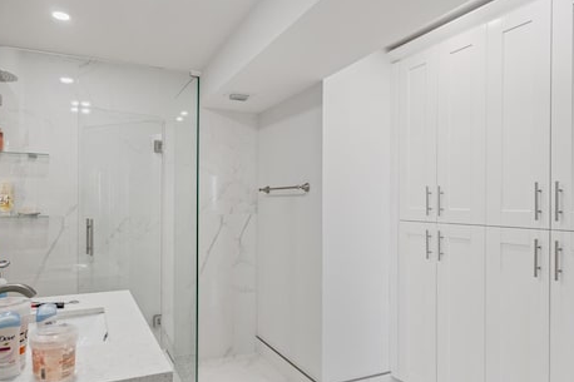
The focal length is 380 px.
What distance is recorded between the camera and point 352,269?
253cm

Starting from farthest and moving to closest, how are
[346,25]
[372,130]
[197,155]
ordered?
[372,130]
[197,155]
[346,25]

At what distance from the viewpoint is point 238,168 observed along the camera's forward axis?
10.6 ft

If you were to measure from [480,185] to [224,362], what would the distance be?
227cm

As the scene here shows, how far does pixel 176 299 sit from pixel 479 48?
83.2 inches

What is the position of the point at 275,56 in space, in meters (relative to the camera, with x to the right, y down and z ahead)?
(-0.07, -0.71, 2.03)

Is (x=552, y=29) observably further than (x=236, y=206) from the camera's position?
No

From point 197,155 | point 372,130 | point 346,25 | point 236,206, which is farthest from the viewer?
point 236,206

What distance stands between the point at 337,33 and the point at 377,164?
112 cm

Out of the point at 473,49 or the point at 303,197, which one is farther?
the point at 303,197

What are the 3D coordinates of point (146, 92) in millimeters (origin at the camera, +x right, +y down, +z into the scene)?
(-718, -500, 1876)

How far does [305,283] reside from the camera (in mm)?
2629

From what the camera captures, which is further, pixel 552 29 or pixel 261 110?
pixel 261 110

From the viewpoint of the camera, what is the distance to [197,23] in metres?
2.18

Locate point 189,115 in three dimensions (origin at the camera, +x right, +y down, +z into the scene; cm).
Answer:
(-52, -40, 198)

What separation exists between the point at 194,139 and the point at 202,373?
6.10 ft

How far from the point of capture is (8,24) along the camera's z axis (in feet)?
6.71

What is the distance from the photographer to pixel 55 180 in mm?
1731

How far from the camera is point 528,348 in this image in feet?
6.17

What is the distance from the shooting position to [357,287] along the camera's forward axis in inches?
100

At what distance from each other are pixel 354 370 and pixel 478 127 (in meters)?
1.65

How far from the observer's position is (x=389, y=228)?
268 cm

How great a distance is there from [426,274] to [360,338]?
0.60 meters
